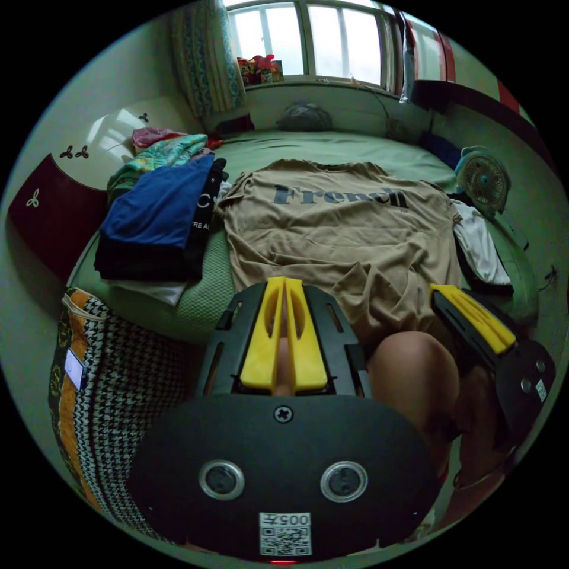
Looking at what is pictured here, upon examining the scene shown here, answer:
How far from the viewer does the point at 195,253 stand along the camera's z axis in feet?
1.47

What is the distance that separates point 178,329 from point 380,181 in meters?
1.02

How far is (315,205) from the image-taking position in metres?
0.54

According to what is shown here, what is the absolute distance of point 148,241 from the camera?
38.2cm

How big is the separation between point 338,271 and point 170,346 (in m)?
0.90

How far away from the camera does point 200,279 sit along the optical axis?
0.45m

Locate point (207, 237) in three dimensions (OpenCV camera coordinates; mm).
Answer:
(-257, -169, 490)

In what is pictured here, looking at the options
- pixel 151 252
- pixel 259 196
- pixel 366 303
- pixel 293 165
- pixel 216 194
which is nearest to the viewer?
pixel 366 303

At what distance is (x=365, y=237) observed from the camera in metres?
0.47

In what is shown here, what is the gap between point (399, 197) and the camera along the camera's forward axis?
0.52 m

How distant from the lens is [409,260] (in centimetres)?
39.5

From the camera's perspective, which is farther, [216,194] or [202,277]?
[216,194]

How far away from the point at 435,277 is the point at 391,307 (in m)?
0.19

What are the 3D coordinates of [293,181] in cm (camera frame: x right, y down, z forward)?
(2.9, -46.1, 62.3)

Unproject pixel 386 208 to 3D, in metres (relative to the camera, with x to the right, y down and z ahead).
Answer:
(0.374, -0.305, 0.514)

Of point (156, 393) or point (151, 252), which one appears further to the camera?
point (156, 393)

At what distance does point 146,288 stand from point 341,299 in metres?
0.56

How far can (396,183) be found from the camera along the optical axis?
1.915 ft

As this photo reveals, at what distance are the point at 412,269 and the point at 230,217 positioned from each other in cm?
58.0

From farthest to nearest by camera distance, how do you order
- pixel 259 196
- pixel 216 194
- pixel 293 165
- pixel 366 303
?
1. pixel 293 165
2. pixel 259 196
3. pixel 216 194
4. pixel 366 303

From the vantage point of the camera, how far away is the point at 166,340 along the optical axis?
0.71 metres

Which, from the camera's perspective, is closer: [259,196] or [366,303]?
[366,303]

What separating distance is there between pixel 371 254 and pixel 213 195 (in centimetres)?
55.0
